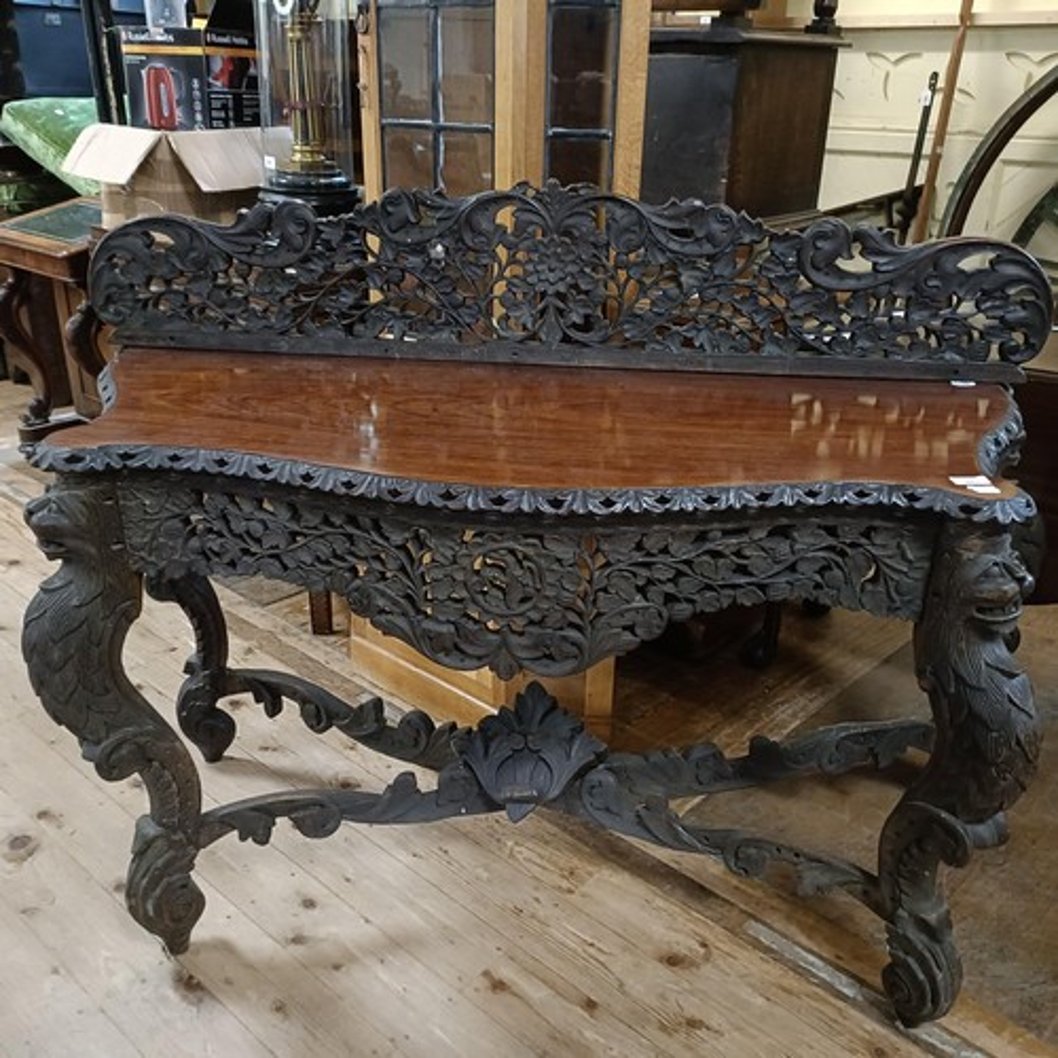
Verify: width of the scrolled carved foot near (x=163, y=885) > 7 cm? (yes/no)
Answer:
Yes.
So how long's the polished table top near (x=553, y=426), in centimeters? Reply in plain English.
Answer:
At its longest, the polished table top near (x=553, y=426) measures roughly 124 cm.
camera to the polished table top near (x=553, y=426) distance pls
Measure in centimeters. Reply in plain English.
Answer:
The polished table top near (x=553, y=426) appears at a camera distance of 203 cm.
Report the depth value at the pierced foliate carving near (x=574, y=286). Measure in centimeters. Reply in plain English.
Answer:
The z-distance from the camera to the pierced foliate carving near (x=574, y=286) is 224 cm.
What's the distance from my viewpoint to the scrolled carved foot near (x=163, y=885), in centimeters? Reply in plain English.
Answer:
From the lens, the scrolled carved foot near (x=163, y=885) is about 226 cm away.
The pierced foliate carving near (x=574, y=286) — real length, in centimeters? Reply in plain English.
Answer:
Along its longest axis, the pierced foliate carving near (x=574, y=286) measures 138 cm.
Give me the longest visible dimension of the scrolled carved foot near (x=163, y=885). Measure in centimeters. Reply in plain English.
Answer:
Based on the photo, the length of the scrolled carved foot near (x=163, y=885) is estimated at 20 cm.
